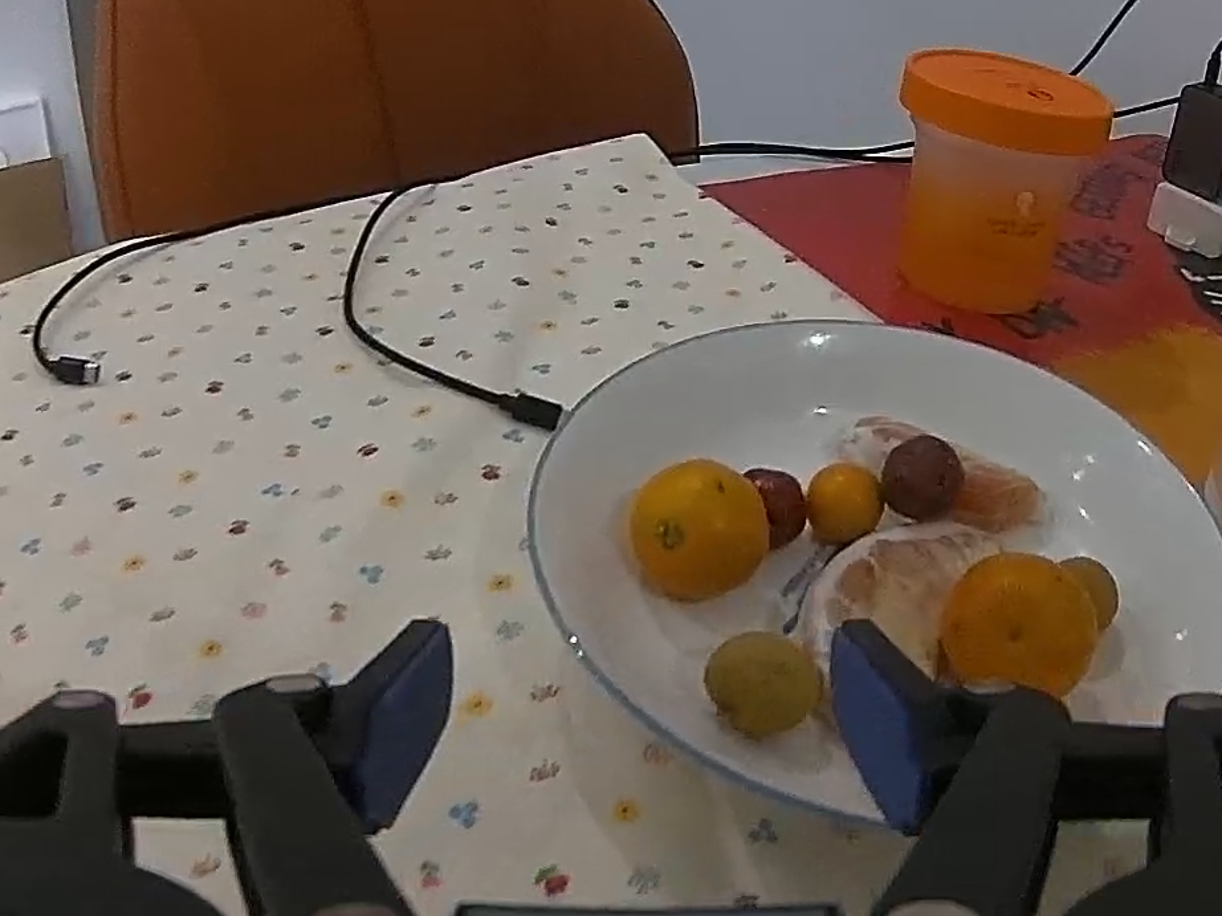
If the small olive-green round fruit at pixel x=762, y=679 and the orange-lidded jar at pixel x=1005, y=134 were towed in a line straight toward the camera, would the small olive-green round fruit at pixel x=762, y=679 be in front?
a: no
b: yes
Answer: b: yes
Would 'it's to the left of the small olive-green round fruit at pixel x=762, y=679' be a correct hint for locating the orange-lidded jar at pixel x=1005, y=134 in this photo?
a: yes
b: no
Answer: b: no
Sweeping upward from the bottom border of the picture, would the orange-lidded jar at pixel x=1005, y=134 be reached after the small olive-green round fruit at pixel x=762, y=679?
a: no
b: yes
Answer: b: yes
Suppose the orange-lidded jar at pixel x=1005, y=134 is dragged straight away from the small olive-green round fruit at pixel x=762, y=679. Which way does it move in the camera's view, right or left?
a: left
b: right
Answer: b: right
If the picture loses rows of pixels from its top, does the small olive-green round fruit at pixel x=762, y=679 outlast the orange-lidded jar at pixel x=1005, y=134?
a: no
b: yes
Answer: b: yes
